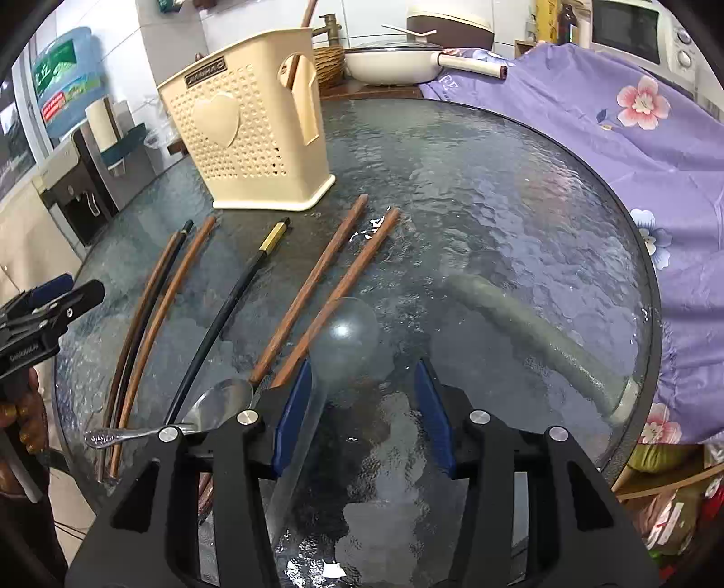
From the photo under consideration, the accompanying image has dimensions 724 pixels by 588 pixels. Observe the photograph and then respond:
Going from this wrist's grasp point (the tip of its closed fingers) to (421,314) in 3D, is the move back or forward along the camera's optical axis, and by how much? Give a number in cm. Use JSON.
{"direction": "forward", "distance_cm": 2.4}

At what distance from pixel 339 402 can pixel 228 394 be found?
5.9cm

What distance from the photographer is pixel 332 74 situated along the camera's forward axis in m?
0.65

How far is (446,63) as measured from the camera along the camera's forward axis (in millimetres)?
509

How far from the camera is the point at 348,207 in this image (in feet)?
0.75

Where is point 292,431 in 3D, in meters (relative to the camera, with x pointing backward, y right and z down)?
(-0.081, -0.023, 0.046)

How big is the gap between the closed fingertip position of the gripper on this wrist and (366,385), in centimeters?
0.9

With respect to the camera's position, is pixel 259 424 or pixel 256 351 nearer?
pixel 259 424

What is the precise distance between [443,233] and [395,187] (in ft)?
0.25

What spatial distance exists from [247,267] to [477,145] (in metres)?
0.31

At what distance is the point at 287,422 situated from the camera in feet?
0.26

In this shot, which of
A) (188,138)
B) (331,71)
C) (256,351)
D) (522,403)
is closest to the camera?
(522,403)

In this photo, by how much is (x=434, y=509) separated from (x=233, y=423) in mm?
89

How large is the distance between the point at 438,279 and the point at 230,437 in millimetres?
142

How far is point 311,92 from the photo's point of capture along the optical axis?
0.18m

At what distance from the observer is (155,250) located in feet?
0.80

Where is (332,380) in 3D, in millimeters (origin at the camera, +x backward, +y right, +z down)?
(-133, -15, 44)

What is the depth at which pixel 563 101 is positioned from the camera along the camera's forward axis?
40.3 centimetres

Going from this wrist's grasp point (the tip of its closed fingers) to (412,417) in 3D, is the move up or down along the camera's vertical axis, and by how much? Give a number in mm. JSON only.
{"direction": "down", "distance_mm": 21}

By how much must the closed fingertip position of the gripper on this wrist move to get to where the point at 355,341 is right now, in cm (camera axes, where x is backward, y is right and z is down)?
(-1.3, -0.4, -1.1)

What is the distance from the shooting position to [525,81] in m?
0.44

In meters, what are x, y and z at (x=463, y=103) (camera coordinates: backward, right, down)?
(-0.545, 0.254, -0.472)

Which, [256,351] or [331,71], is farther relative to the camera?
[331,71]

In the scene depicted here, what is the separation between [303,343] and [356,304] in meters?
0.04

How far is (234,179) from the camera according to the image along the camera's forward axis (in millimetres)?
229

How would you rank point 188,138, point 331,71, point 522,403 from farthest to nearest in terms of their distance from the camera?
point 331,71 → point 188,138 → point 522,403

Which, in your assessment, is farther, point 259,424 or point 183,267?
point 183,267
